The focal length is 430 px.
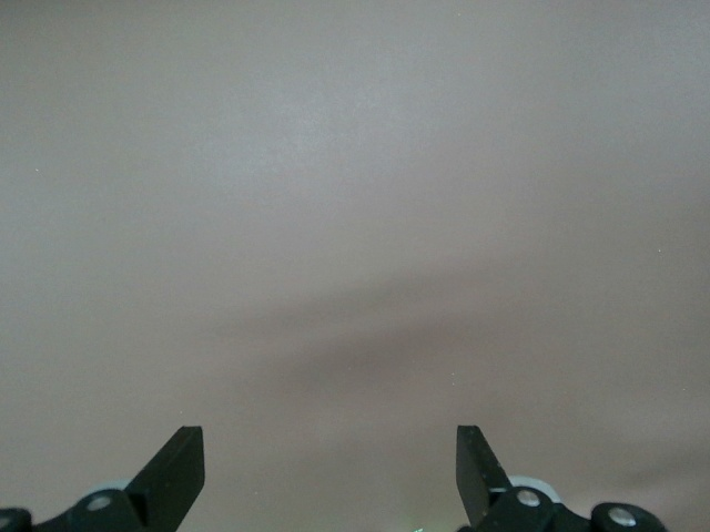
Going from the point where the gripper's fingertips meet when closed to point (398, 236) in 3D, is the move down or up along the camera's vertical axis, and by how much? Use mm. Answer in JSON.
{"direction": "up", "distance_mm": 108}

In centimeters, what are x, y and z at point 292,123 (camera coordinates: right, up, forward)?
(-8.4, 18.8, 54.8)

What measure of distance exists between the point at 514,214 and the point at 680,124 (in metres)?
0.239

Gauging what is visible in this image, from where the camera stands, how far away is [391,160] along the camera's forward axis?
0.558m

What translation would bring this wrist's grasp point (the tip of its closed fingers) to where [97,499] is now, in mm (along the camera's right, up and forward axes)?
(-54, 6, -60)

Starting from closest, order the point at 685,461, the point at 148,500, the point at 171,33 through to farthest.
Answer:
1. the point at 148,500
2. the point at 171,33
3. the point at 685,461

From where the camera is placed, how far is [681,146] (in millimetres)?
556

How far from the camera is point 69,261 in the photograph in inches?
22.41

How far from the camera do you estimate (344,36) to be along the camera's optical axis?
53.1 cm

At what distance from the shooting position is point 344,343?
607 mm

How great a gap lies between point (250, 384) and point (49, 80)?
1.532 feet

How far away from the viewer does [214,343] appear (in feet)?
1.968

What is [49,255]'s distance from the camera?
56.6 centimetres

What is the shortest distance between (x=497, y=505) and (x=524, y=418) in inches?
23.12

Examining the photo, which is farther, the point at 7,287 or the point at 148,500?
the point at 7,287

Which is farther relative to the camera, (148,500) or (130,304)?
(130,304)

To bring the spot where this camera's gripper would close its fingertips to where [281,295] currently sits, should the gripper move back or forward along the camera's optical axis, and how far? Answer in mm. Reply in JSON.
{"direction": "forward", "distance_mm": 427}

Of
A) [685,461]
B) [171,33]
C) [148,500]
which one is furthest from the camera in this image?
[685,461]

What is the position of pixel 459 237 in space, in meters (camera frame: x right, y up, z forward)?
(0.136, 0.044, 0.578)

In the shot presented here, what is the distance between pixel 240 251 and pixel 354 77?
26.9 cm

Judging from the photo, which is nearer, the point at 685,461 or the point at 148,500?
the point at 148,500

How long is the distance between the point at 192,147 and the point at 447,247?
358mm

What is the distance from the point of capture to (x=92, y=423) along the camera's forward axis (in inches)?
24.16

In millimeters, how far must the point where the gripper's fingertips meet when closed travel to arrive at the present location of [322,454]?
518

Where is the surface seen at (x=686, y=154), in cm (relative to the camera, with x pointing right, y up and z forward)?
(42.9, 15.2, 55.8)

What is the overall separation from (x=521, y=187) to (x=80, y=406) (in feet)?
2.247

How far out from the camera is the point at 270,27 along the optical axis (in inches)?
20.78
